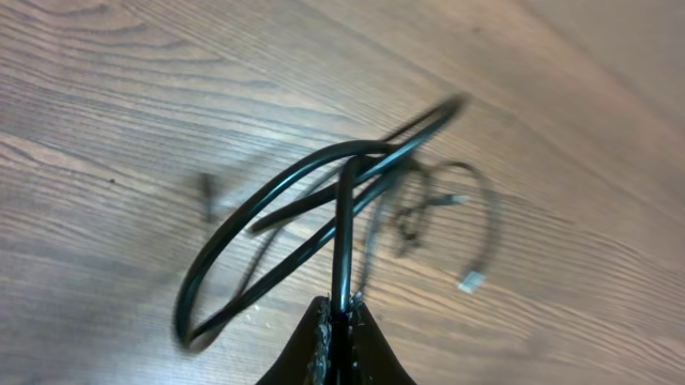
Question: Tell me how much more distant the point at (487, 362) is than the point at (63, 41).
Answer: Around 161mm, I think.

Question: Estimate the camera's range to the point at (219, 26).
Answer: 310mm from the camera.

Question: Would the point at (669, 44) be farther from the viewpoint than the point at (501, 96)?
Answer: Yes.

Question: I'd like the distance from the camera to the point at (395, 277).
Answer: Approximately 375mm.

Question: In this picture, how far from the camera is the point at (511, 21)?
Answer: Somewhere near 459mm.

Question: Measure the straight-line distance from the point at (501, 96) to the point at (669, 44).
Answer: About 435mm.

